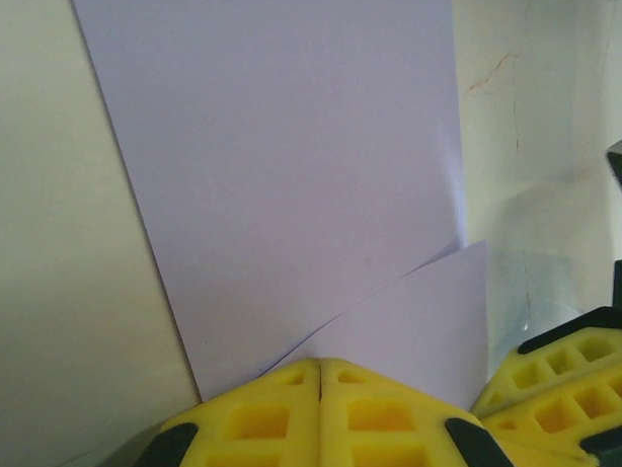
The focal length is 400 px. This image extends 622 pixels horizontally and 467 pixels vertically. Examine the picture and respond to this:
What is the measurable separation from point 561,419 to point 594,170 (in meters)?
0.178

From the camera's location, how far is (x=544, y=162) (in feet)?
0.602

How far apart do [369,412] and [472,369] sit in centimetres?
9.8

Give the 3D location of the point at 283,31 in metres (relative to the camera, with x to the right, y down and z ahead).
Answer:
(-0.006, -0.041, 0.080)

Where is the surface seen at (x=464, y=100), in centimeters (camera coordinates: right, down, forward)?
(5.0, -4.4, 12.9)

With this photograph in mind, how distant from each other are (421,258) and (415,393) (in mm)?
56

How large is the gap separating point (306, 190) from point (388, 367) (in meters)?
0.060

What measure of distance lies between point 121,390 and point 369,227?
66mm

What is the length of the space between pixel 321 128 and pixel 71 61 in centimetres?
4.9

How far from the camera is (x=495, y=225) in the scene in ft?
0.506

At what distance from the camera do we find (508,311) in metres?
0.171

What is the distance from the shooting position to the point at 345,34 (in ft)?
0.299

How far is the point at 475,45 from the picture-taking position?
0.429ft

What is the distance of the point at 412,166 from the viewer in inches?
4.47

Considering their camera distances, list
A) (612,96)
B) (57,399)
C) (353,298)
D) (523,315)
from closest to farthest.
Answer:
(57,399) → (353,298) → (523,315) → (612,96)

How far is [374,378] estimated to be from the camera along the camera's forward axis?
0.259ft

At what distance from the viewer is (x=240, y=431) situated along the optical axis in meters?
0.072

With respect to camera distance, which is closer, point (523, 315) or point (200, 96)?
point (200, 96)

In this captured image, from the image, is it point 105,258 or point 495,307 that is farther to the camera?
point 495,307

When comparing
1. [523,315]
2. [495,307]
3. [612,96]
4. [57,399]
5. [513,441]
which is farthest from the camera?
[612,96]

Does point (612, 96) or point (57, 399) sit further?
point (612, 96)

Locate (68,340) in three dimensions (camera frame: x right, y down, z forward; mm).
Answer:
(-37, 16, 60)

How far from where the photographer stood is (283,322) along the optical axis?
88mm
